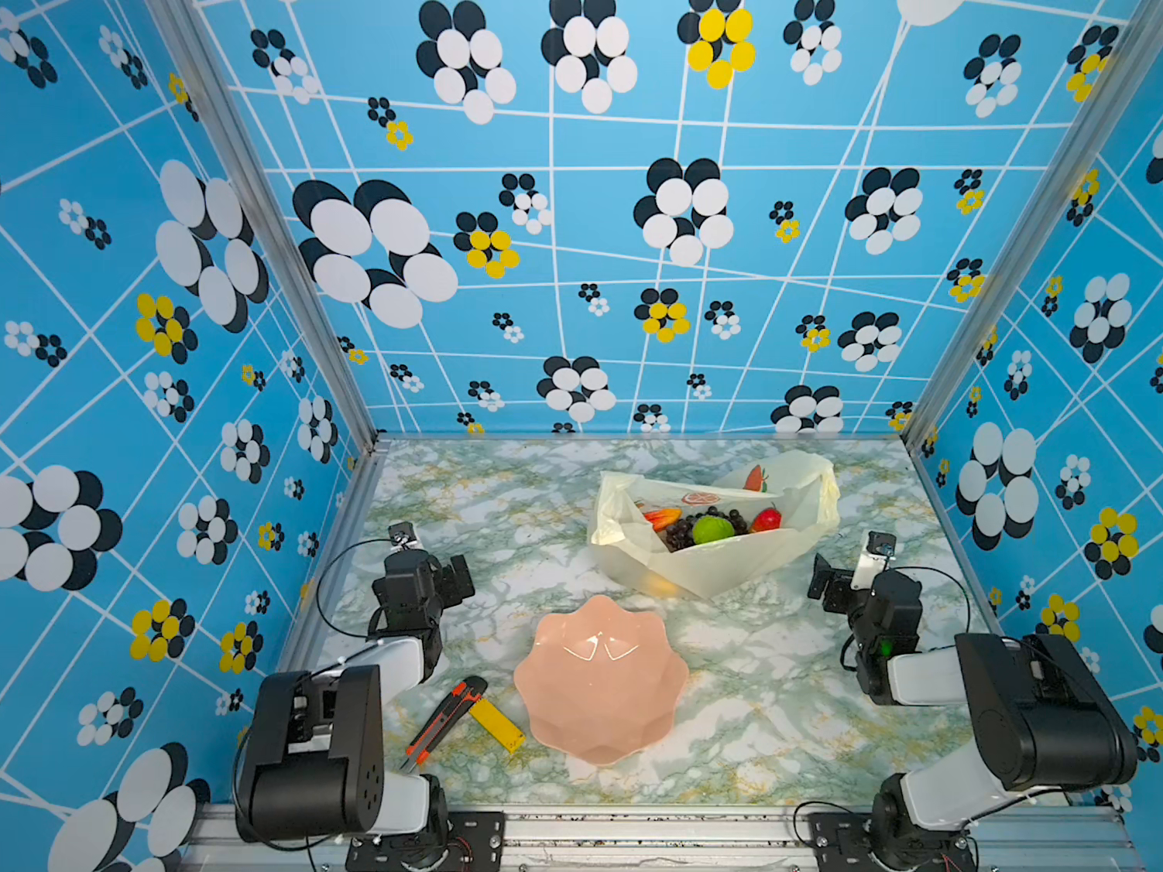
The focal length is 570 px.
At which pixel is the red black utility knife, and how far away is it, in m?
(469, 690), 0.874 m
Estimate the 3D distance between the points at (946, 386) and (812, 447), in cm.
27.3
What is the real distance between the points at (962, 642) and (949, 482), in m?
0.737
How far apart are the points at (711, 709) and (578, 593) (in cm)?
28.9
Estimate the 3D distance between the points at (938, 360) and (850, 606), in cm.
58.8
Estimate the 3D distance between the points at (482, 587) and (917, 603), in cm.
67.3
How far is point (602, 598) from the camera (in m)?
0.912
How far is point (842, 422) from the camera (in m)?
1.248
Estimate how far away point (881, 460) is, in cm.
118.4
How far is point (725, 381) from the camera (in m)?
1.169
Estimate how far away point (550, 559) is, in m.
1.042
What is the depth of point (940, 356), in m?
1.106
